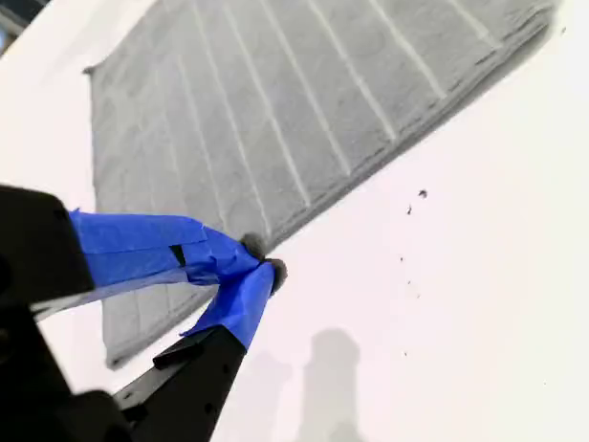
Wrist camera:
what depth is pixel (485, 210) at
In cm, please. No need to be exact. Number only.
15
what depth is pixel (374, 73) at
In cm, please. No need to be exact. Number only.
20
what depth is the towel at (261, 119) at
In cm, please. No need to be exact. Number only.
25
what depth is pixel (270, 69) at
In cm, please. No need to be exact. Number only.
26
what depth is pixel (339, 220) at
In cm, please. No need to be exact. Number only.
19
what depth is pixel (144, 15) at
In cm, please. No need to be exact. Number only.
40
